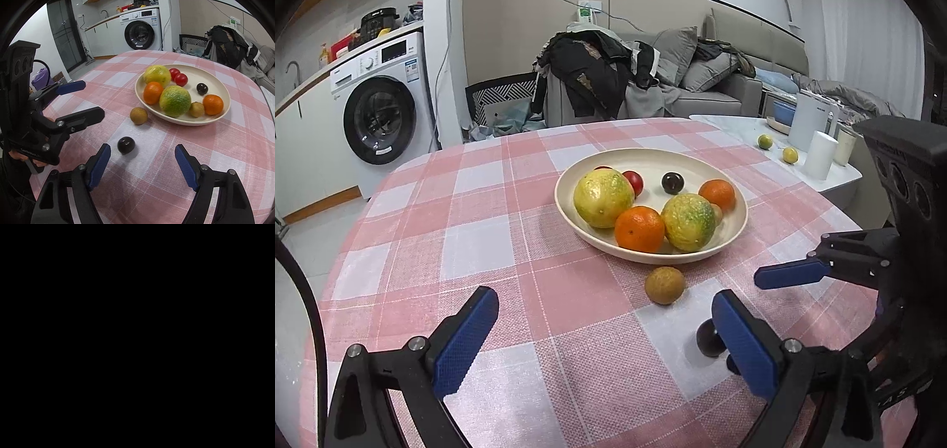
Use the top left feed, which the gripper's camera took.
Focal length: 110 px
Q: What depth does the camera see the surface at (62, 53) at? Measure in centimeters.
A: 152
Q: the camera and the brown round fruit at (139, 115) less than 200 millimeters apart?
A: Yes.
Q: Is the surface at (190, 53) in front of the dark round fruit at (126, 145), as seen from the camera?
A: No.
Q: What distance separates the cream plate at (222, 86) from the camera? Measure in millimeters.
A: 180
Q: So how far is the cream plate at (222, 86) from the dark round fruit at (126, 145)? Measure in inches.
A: 9
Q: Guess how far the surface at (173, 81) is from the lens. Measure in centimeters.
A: 24
